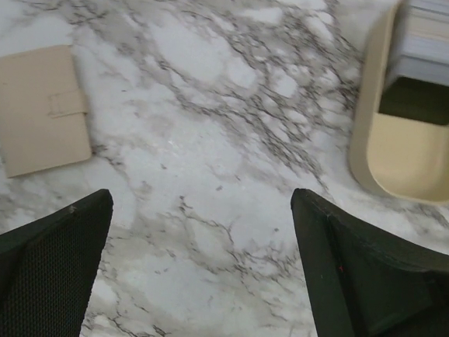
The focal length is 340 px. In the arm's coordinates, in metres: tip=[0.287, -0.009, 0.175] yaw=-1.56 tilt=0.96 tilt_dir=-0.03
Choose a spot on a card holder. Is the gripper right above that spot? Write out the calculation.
Card holder: pixel (37, 95)
Where the gripper would land: (195, 189)
Offset right in the image: about -0.138 m
Offset up in the image: about 0.081 m
Image right, in the arm's axes = (cos(yaw), sin(yaw)) = (cos(-1.56), sin(-1.56)) = (0.011, -1.000)
Image up, in the arm's axes = (-sin(yaw), cos(yaw)) = (1.000, 0.011)
Move = offset right * image right + offset up * image up = -0.138 * (0.011, -1.000) + 0.081 * (1.000, 0.011) = (0.079, 0.139) m
New position = tip + move = (0.287, -0.009) + (0.079, 0.139) = (0.366, 0.130) m
Distance to move = sqrt(0.079^2 + 0.139^2) = 0.160 m
Lined up (within 0.02 m)? 0.160 >= 0.02, so no
